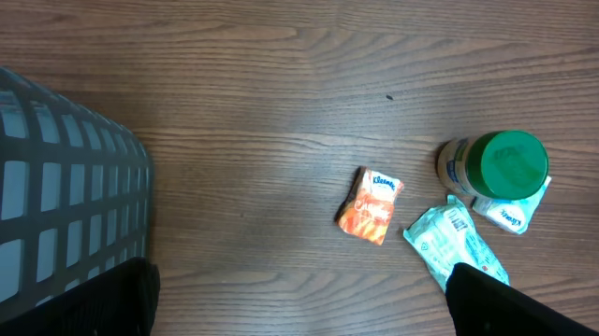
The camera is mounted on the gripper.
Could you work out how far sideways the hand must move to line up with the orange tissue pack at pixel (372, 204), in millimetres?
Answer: 77 right
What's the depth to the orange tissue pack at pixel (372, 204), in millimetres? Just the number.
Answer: 325
